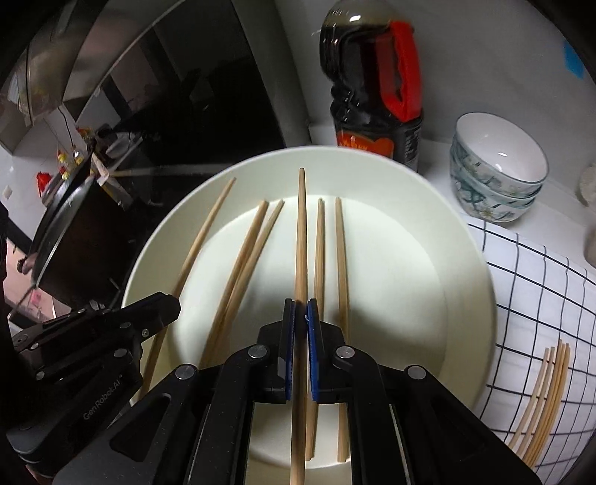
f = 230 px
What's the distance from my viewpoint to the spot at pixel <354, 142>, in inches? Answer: 7.9 inches.
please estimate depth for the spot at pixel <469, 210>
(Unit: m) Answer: 0.199 metres.
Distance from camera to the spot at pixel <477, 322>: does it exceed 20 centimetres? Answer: Nope.
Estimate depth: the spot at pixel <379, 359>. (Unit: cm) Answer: 15.0 centimetres.
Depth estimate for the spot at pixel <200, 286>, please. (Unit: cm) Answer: 22.1 centimetres.
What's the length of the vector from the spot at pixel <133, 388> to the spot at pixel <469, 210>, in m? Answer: 0.314 metres.
